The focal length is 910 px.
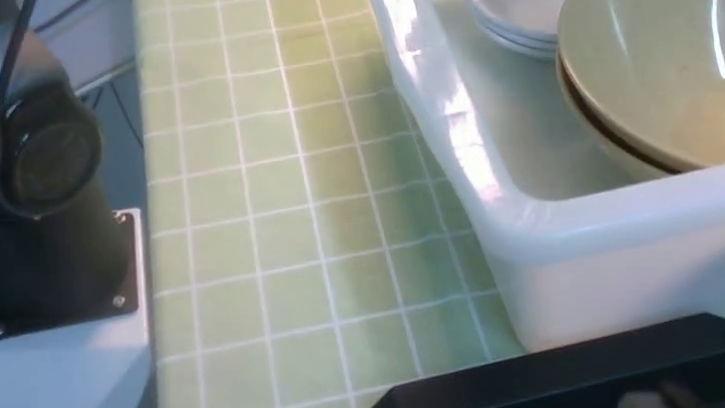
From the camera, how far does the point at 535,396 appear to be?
453 millimetres

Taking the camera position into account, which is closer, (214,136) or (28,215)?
(28,215)

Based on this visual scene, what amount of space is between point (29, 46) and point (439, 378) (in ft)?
0.868

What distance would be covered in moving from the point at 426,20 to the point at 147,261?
0.827 feet

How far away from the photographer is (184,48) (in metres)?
0.745

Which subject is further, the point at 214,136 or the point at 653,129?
the point at 214,136

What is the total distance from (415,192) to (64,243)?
0.221m

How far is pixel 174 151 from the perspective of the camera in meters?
0.662

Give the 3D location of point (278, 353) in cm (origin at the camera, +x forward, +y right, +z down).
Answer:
(53.2, -4.9, 8.7)

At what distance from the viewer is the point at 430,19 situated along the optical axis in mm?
493

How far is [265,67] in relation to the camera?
2.352ft

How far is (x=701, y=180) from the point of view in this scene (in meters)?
0.387

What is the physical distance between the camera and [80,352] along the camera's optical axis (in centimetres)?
56.2

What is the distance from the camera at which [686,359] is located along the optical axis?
0.459 m

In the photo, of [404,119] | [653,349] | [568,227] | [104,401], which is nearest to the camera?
[568,227]

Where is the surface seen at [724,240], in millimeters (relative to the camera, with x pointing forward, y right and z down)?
(428, 174, 17)

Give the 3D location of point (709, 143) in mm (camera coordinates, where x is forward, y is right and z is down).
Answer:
(576, 224, -39)

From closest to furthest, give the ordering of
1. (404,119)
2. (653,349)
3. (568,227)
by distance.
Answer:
(568,227) < (653,349) < (404,119)

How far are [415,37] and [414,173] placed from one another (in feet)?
0.495

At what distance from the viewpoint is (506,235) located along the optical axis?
39.1 cm

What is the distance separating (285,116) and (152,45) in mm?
151

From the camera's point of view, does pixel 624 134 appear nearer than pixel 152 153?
Yes

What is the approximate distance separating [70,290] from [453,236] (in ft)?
0.765
